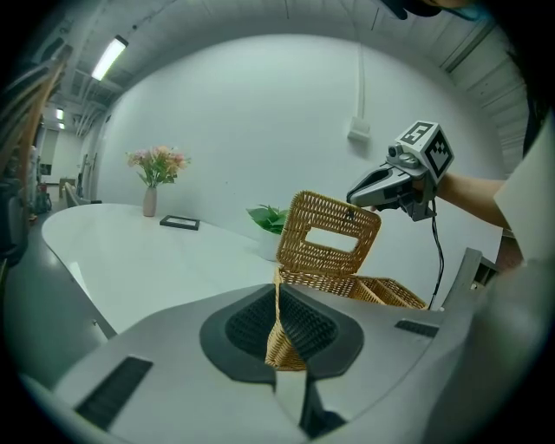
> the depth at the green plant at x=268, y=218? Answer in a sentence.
The depth of the green plant at x=268, y=218 is 16.0 in.
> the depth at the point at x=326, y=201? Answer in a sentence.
The depth of the point at x=326, y=201 is 7.4 in.
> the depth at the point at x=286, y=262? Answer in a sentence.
The depth of the point at x=286, y=262 is 8.4 in.
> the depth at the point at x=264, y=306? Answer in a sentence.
The depth of the point at x=264, y=306 is 3.3 in.
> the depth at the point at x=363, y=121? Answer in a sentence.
The depth of the point at x=363, y=121 is 17.2 in.
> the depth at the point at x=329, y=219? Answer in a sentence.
The depth of the point at x=329, y=219 is 7.8 in.
